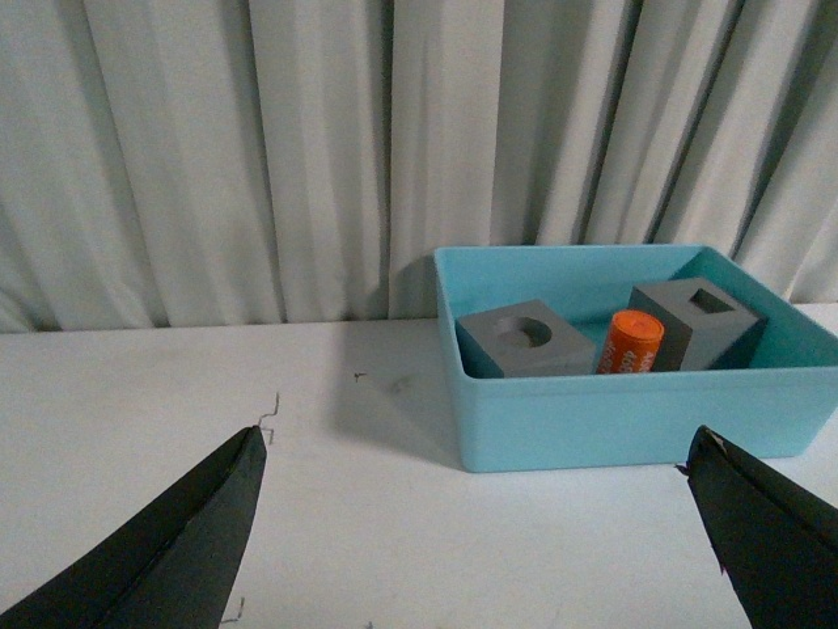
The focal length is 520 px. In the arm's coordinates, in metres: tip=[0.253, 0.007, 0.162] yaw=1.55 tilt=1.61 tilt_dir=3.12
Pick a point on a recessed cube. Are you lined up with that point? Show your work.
Recessed cube: at (521, 340)
Going straight down, the gripper lands: below the image
Gap right in the image ≈ 0.090 m
Gap up in the image ≈ 0.330 m
Image right, in the arm's axes = (cos(yaw), sin(yaw)) = (cos(1.55), sin(1.55)) = (0.021, 1.000)
Image up, in the arm's axes = (-sin(yaw), cos(yaw)) = (-1.000, 0.021)
Move = gap right · image right + gap up · image up = 0.090 · (0.021, 1.000) + 0.330 · (-1.000, 0.021) = (-0.328, 0.097) m
Goal = tip + move = (0.253, 0.007) + (-0.328, 0.097) = (-0.075, 0.104) m
Length of the move = √((-0.328)² + 0.097²) = 0.342 m
Lined up (within 0.02 m)? 0.342 ≥ 0.02, so no
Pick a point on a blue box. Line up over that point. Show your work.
Blue box: at (551, 422)
Going straight down, the gripper lands: below the image
Gap right in the image ≈ 0.100 m
Gap up in the image ≈ 0.237 m
Image right, in the arm's axes = (cos(yaw), sin(yaw)) = (cos(1.55), sin(1.55)) = (0.021, 1.000)
Image up, in the arm's axes = (-sin(yaw), cos(yaw)) = (-1.000, 0.021)
Move = gap right · image right + gap up · image up = 0.100 · (0.021, 1.000) + 0.237 · (-1.000, 0.021) = (-0.235, 0.105) m
Goal = tip + move = (0.253, 0.007) + (-0.235, 0.105) = (0.018, 0.112) m
Length of the move = √((-0.235)² + 0.105²) = 0.257 m
Lined up before moving (within 0.02 m)? 0.257 ≥ 0.02, so no
